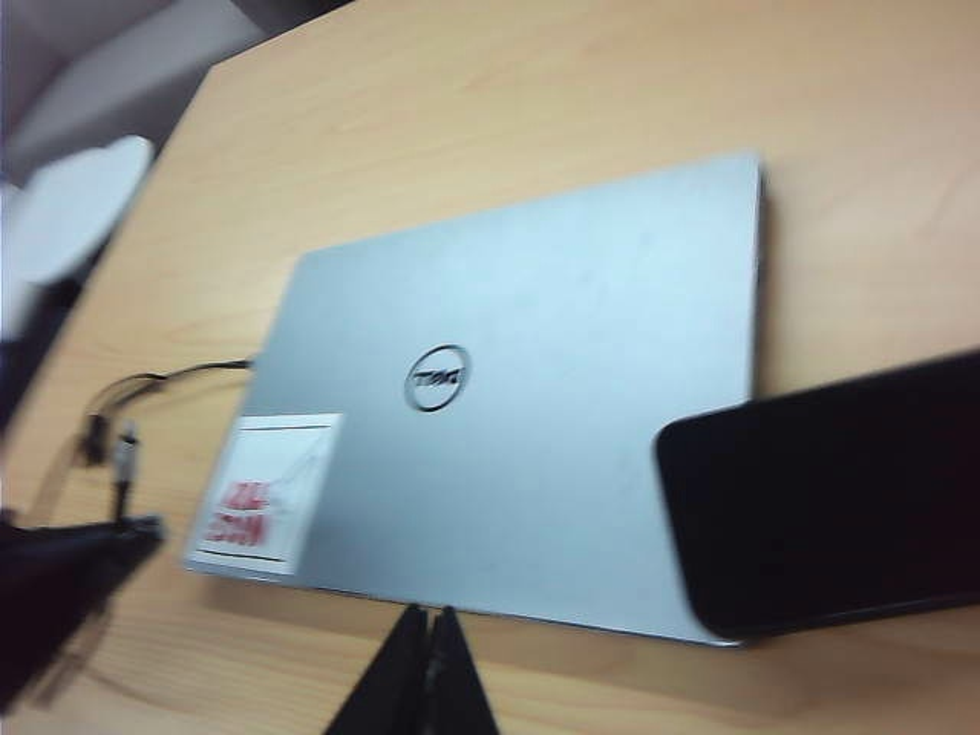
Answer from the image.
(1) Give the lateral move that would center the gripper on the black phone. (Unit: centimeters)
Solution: Right 12 cm
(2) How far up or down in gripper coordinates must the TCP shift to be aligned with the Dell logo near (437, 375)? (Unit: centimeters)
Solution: Down 12 cm
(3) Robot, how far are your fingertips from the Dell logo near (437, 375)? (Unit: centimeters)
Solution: 28 cm
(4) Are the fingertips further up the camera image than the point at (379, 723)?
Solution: Yes
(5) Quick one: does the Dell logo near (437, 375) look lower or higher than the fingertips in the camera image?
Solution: Higher
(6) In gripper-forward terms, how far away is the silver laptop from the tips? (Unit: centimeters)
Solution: 24 cm
